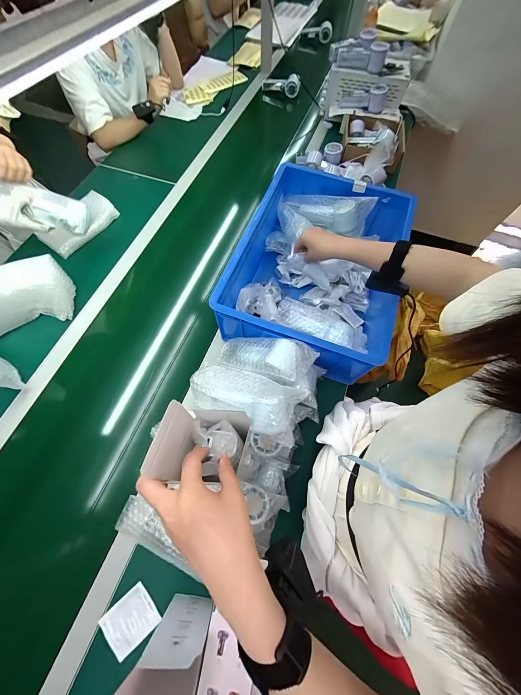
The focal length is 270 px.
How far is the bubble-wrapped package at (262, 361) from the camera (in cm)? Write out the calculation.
Opposite edges: (225, 342), (308, 369)
Physical size ~ 16.9 cm
Size in pixels = sqrt((308 - 225)**2 + (369 - 342)**2) = 87 px
Depth = focal length * physical size / size in pixels = 270 * 16.9 / 87 = 52.4 cm
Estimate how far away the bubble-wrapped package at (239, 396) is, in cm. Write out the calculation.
Opposite edges: (191, 375), (295, 420)
Physical size ~ 19.0 cm
Size in pixels = sqrt((295 - 191)**2 + (420 - 375)**2) = 113 px
Depth = focal length * physical size / size in pixels = 270 * 19.0 / 113 = 45.4 cm
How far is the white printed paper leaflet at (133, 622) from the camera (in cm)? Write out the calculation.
Opposite edges: (107, 644), (152, 599)
Physical size ~ 10.6 cm
Size in pixels = sqrt((152 - 107)**2 + (644 - 599)**2) = 64 px
Depth = focal length * physical size / size in pixels = 270 * 10.6 / 64 = 44.7 cm
